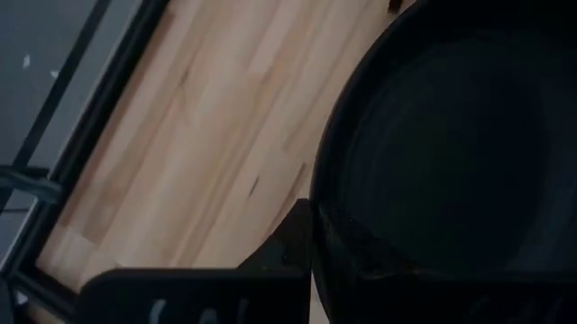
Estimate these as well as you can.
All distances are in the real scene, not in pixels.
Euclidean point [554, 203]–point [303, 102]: 238 mm
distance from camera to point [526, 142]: 136 mm
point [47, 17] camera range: 380 mm
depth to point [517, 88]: 133 mm
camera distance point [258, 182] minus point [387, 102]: 198 mm
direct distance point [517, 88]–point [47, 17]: 516 mm
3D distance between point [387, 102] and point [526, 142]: 71 mm
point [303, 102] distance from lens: 329 mm
